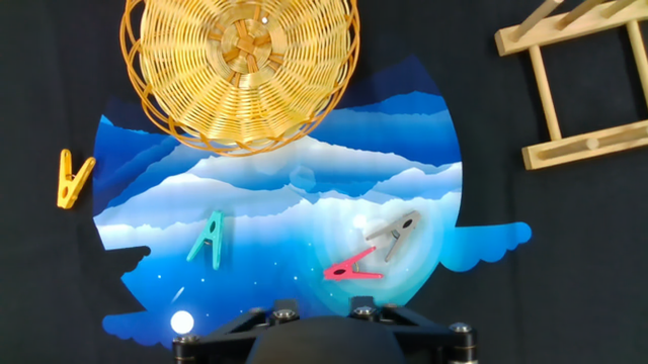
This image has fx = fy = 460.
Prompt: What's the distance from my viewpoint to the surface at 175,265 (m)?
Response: The surface at 175,265 sits about 0.452 metres away.

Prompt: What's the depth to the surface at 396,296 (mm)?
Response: Looks like 442 millimetres.

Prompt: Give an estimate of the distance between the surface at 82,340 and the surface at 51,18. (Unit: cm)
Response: Best guess: 32.4 centimetres.

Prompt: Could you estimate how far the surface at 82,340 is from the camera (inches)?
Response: It's about 17.9 inches away.

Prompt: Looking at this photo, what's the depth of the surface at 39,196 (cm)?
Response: It's 45.9 centimetres away.

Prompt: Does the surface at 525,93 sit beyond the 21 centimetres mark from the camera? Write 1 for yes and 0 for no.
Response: 1

